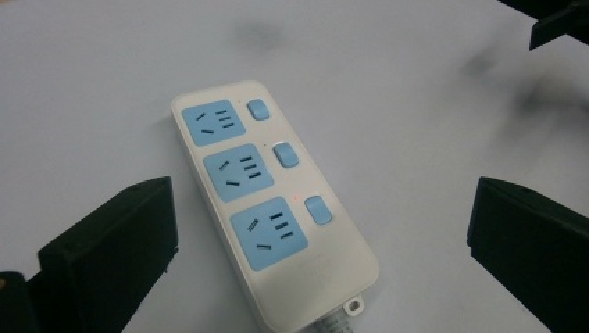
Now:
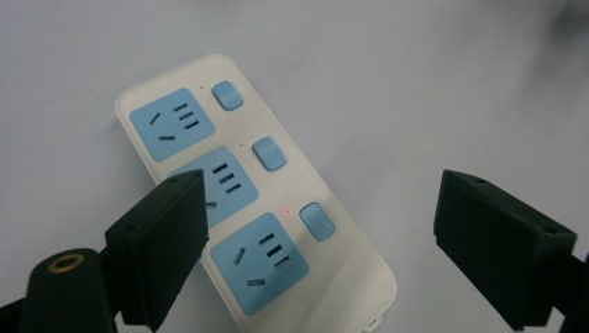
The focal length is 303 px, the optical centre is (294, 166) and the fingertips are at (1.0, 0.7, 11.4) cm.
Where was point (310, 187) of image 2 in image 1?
[315, 184]
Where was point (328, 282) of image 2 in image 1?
[322, 257]
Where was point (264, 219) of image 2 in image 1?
[276, 201]
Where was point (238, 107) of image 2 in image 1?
[265, 118]
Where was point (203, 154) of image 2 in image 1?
[234, 147]
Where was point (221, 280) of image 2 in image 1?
[236, 241]
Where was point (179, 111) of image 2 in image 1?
[220, 115]
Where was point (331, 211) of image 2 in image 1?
[330, 204]
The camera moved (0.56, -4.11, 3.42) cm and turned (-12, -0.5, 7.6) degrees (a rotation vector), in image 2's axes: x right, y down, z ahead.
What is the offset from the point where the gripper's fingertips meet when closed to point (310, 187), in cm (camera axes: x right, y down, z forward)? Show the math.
Same point in image 1: (315, 184)
Lens distortion: small
Corrected for the turn = (315, 184) rotated by (12, 0.5, -7.6) degrees = (316, 117)
Shift in y = 117 − 187 = -70 px
Pixels from centre = 117 − 166 = -49 px
Depth = (focal length × move down − pixels from centre × move ahead) ÷ shift = (303 × (-4.11) − (-49) × 3.42) ÷ (-70) = (-1245.33 − (-167.58)) ÷ (-70) = -1077.75 ÷ (-70) = 15.4 cm
Right of the camera = (x − centre x) × depth ÷ focal length = (310 − 294) × 15.4 ÷ 303 = 0.8 cm
Down from the camera = (y − centre y) × depth ÷ focal length = (187 − 166) × 15.4 ÷ 303 = 1.1 cm
Offset = (right, down, depth) − fingertips = (0.8, 1.1, 15.4) − (1.0, 0.7, 11.4) = (-0.2, 0.4, 4.0) cm
Between the fingers? no
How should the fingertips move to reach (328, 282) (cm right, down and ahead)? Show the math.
Same point in image 1: (322, 257)
Lens distortion: small
Corrected for the turn = (322, 257) rotated by (12, 0.5, -7.6) degrees = (331, 187)
Shift in y = 187 − 282 = -95 px
Pixels from centre = 187 − 166 = 21 px
Depth = (focal length × move down − pixels from centre × move ahead) ÷ shift = (303 × (-4.11) − 21 × 3.42) ÷ (-95) = (-1245.33 − 71.82) ÷ (-95) = -1317.15 ÷ (-95) = 13.9 cm
Right of the camera = (x − centre x) × depth ÷ focal length = (328 − 294) × 13.9 ÷ 303 = 1.6 cm
Down from the camera = (y − centre y) × depth ÷ focal length = (282 − 166) × 13.9 ÷ 303 = 5.3 cm
Offset = (right, down, depth) − fingertips = (1.6, 5.3, 13.9) − (1.0, 0.7, 11.4) = (0.6, 4.6, 2.5) cm
Between the fingers? no
